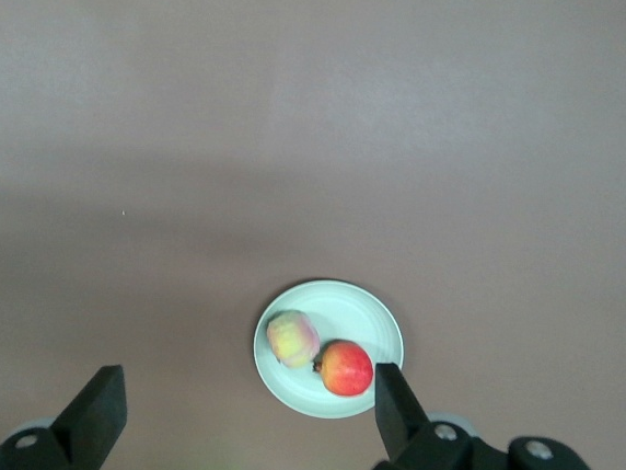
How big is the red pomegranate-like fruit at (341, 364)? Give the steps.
True span ~ 7.9 cm
Edges: (328, 344), (360, 392)
Apparent span = sqrt((360 - 328)**2 + (392 - 344)**2) = 58 px
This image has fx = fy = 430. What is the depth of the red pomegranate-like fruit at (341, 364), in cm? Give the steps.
Depth = focal length * true span / apparent span = 430 * 7.9 / 58 = 58.6 cm
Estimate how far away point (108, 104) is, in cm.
62.4
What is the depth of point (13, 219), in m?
0.68
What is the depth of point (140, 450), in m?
0.74
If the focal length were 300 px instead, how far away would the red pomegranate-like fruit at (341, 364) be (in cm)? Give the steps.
Depth = focal length * true span / apparent span = 300 * 7.9 / 58 = 40.9 cm
